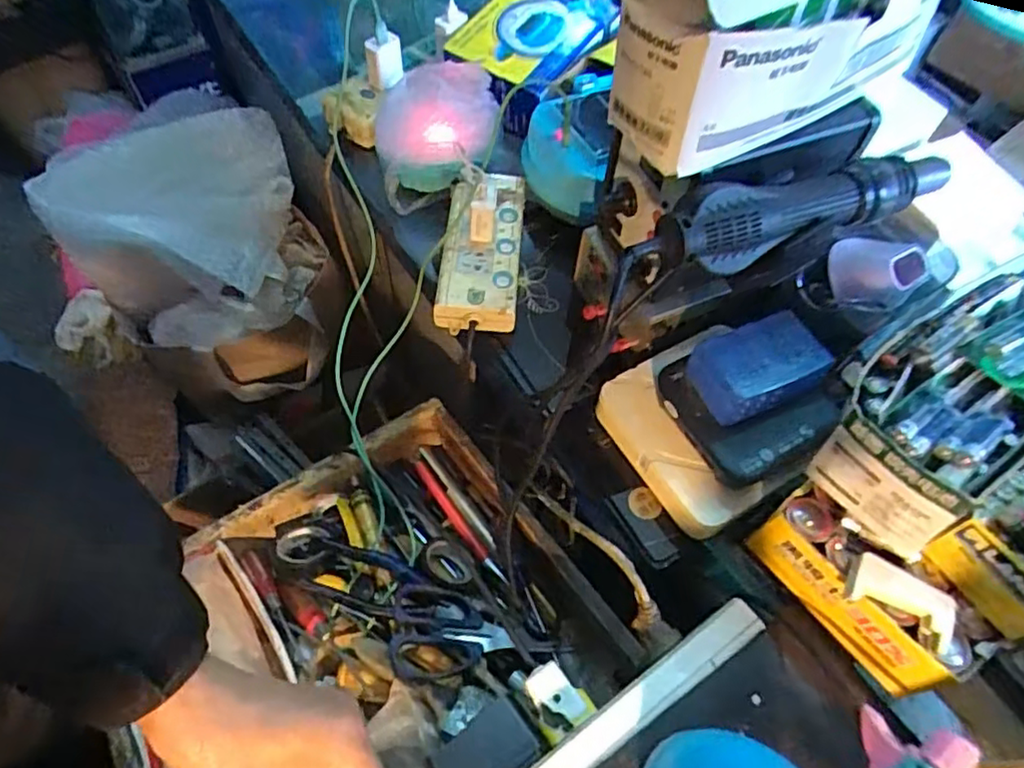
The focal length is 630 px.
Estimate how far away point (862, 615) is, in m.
0.400
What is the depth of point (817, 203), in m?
0.381
